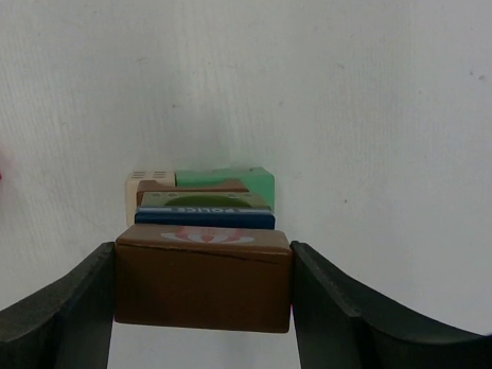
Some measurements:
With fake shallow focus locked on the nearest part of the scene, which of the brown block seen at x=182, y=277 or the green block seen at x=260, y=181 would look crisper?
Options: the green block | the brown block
the brown block
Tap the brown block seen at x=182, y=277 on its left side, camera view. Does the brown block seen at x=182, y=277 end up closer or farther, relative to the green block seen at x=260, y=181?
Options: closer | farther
closer
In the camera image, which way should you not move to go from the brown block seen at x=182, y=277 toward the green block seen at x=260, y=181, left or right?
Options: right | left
left
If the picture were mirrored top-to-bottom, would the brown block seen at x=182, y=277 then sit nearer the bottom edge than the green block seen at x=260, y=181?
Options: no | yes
no
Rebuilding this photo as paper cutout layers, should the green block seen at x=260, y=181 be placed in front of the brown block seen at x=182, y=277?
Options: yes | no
no
